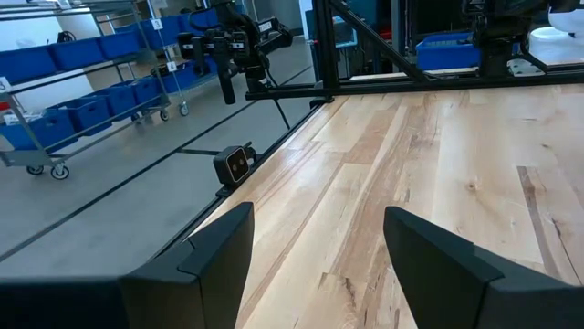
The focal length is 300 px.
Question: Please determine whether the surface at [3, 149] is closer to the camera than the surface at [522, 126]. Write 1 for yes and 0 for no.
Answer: 0

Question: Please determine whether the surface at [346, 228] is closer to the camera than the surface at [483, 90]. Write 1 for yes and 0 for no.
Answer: 1

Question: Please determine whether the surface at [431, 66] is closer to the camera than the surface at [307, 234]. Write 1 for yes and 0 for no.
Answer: 0

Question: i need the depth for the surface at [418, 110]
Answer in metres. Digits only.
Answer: 0.590

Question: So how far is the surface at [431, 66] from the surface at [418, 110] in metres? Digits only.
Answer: 1.634

